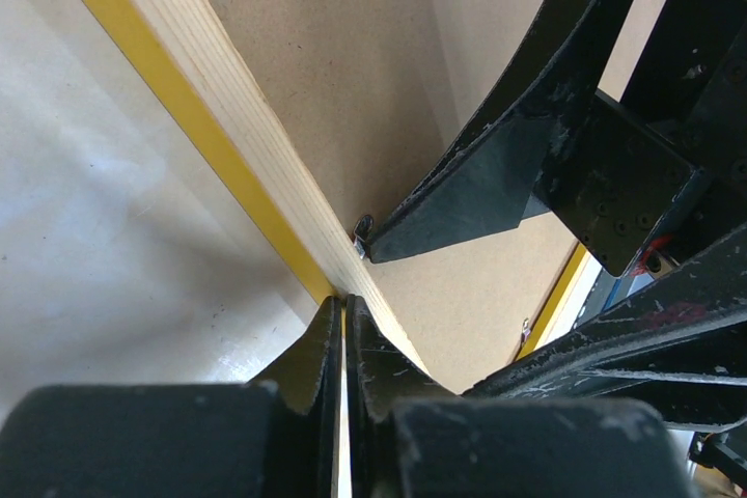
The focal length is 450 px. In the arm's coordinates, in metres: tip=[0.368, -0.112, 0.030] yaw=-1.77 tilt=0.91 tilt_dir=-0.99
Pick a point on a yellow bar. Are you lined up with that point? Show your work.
Yellow bar: pixel (154, 57)
Going straight down, the gripper lands at: (310, 292)
Error right in the image ≈ -0.052 m
Error up in the image ≈ 0.073 m
Image right, in the arm's axes = (cos(yaw), sin(yaw)) = (cos(-1.77), sin(-1.77)) = (-0.198, -0.980)
Image up, in the arm's axes = (-sin(yaw), cos(yaw)) = (0.980, -0.198)
Move = error right * image right + error up * image up = -0.052 * (-0.198, -0.980) + 0.073 * (0.980, -0.198) = (0.082, 0.037) m
Goal = tip + move = (0.368, -0.112) + (0.082, 0.037) = (0.450, -0.075) m
Length of the move = sqrt(0.082^2 + 0.037^2) = 0.090 m
Lined up (within 0.02 m)? 0.090 >= 0.02, so no
